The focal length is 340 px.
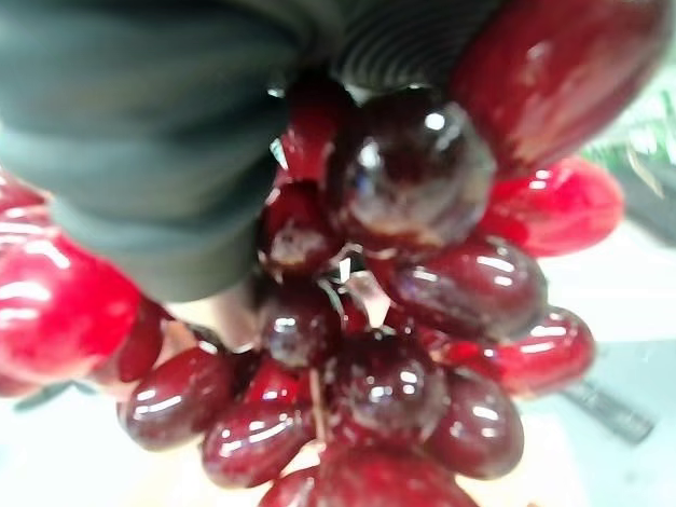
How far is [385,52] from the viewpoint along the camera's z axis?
0.065 meters

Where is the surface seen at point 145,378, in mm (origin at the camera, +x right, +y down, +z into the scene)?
(-51, 33, 86)

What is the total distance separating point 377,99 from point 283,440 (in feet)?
0.262

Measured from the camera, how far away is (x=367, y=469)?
6.8 cm

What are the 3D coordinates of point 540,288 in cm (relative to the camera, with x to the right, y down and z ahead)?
(4.0, 0.7, 6.9)

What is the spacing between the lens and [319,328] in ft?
0.257

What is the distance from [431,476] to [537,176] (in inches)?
2.72

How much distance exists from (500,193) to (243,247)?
2.39 inches

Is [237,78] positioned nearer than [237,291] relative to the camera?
Yes

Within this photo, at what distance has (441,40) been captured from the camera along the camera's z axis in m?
0.063

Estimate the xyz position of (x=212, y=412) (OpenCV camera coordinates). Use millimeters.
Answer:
(-34, 43, 88)

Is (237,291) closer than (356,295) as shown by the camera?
Yes

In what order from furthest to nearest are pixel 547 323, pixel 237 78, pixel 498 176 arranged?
pixel 547 323
pixel 498 176
pixel 237 78

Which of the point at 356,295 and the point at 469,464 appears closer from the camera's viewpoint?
the point at 469,464

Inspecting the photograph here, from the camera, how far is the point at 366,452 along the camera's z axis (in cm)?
7.1

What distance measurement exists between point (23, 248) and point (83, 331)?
0.020 m

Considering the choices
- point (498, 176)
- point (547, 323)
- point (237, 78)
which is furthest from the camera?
point (547, 323)

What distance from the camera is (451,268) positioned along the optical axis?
0.070 m

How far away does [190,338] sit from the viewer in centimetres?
9.2

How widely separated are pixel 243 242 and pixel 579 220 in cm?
7.7

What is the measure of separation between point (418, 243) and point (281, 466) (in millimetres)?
67

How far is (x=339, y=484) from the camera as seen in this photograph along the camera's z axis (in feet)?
0.226

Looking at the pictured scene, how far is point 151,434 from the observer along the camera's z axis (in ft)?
0.269
